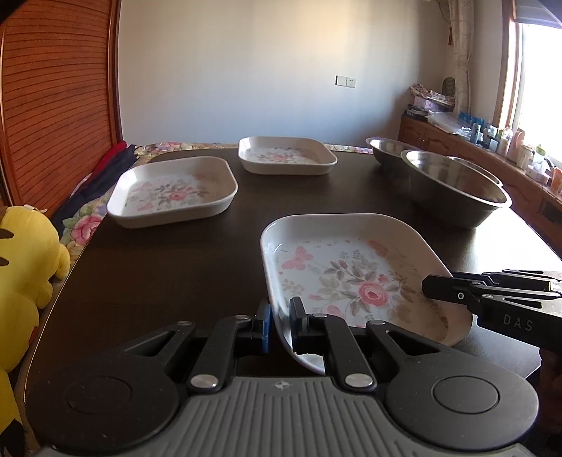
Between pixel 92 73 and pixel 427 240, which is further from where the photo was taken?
pixel 92 73

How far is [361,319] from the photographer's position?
171mm

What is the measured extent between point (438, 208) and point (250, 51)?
6.412 ft

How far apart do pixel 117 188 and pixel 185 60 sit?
191.4 centimetres

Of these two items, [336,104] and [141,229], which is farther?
[336,104]

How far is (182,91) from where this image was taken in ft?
5.49

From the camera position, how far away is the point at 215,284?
18.9 cm

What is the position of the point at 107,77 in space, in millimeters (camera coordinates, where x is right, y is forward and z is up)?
(-769, 770, 730)

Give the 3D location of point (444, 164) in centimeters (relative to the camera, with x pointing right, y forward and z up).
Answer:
(25.5, 34.8, 12.9)

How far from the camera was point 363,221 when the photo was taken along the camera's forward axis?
233mm

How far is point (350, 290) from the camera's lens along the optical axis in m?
0.19

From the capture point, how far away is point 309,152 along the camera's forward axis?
44.7 centimetres

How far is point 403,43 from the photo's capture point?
5.114 ft

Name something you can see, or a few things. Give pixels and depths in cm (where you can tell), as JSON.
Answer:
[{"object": "yellow plush toy", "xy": [25, 263]}, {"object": "floral cloth", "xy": [88, 220], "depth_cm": 57.3}, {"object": "cluttered wooden cabinet", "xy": [491, 148], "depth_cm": 126.4}, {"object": "dark table", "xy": [169, 267], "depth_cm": 19.8}]

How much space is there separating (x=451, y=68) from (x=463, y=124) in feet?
2.37

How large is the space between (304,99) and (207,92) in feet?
2.50

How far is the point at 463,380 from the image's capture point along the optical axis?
5.1 centimetres

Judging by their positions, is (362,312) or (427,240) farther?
(427,240)
